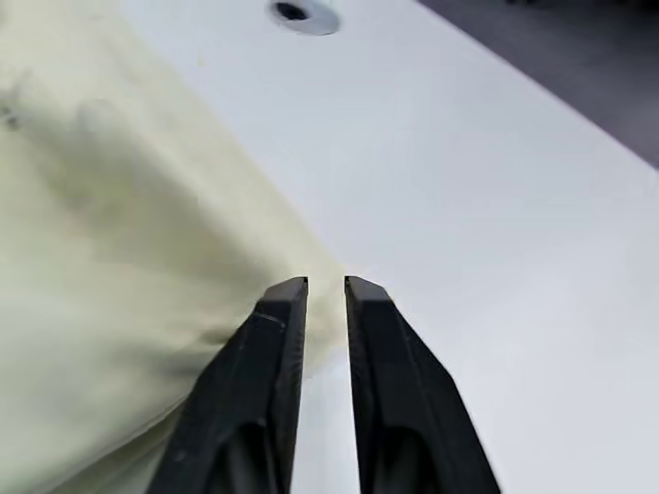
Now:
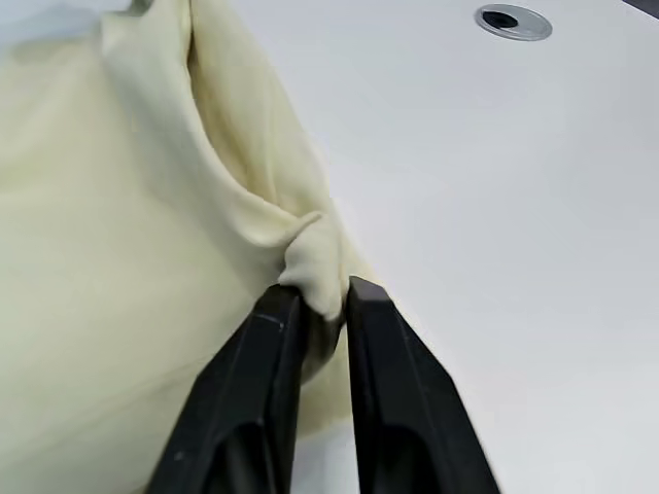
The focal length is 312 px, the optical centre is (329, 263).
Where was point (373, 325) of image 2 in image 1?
on the gripper
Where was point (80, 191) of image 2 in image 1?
out of view
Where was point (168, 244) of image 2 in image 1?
out of view
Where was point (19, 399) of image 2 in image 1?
out of view
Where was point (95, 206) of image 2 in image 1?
out of view
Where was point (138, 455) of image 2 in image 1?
out of view
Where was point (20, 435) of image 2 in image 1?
out of view
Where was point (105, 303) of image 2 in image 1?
out of view
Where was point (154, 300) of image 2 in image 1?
out of view
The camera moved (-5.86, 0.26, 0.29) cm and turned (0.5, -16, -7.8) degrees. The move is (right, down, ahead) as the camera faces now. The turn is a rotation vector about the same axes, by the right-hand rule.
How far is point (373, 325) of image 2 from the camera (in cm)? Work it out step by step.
Same point in image 1: it moves with the camera, so can't triangulate
Depth ≈ 6.9 cm
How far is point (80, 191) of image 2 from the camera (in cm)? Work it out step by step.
Same point in image 1: out of view, so can't triangulate
Depth ≈ 12.8 cm
